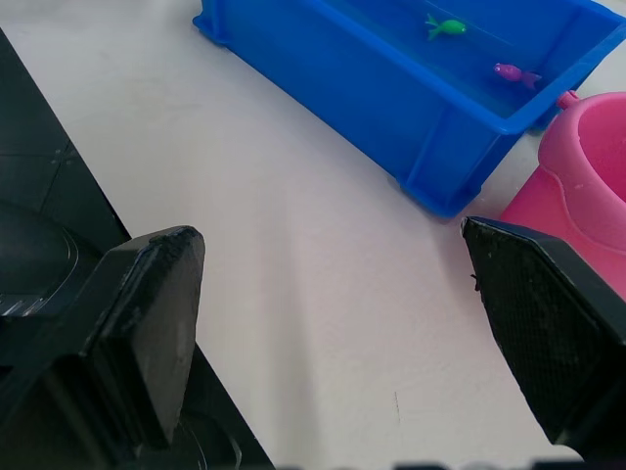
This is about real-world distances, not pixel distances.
Straight-line distance, point <300, 409> to point <229, 137>: 0.202 m.
Straight-line distance, point <173, 142> to point <421, 443>: 0.255 m.
Straight-line distance, point <542, 309> to point <438, 429>: 0.153 m.
Looking through the camera, point <438, 429> is about 0.192 m away.
Comparing point <173, 142> with point <300, 409>, the object at greater depth is point <173, 142>.
Point <421, 443> sits 0.188 m from the camera.
The camera is separated from point <542, 309> by 0.067 m.
Between point <229, 137> and point <549, 386>, the one lying at greater depth is point <229, 137>.
